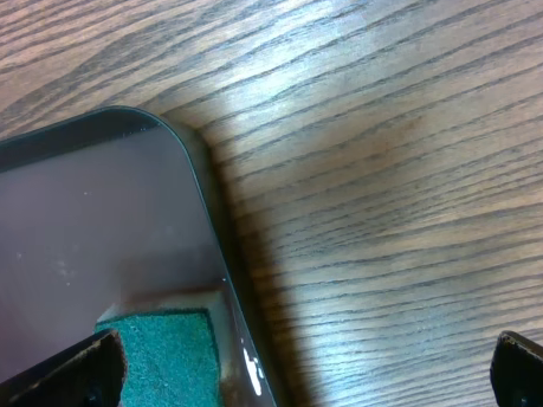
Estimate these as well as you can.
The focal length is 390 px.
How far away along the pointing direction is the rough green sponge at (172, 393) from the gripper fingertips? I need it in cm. 5.5 cm
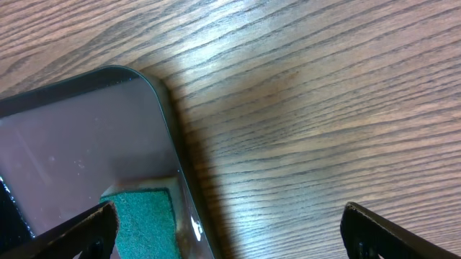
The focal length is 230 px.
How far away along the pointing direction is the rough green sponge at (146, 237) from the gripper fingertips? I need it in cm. 5.5 cm
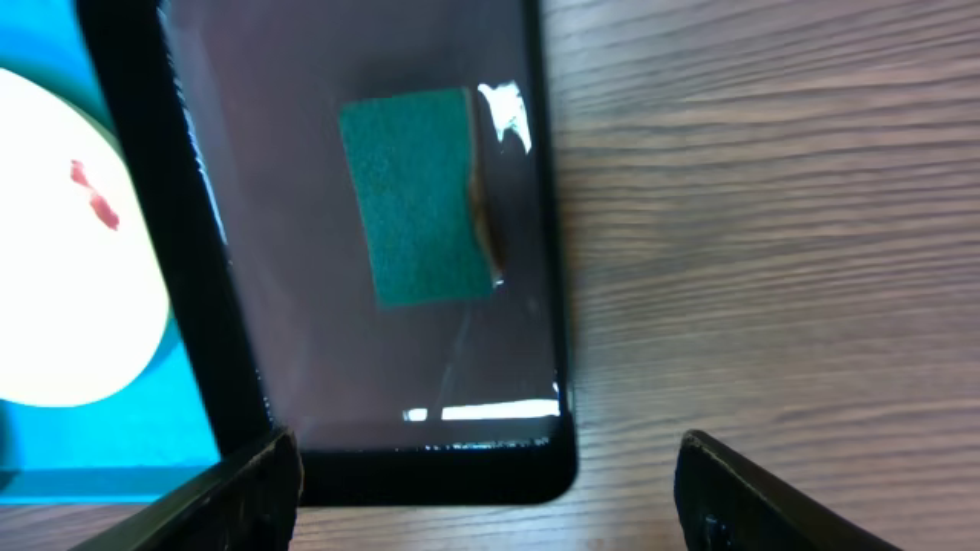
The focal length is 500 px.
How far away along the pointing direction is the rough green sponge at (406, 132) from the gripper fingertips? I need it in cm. 14.1 cm
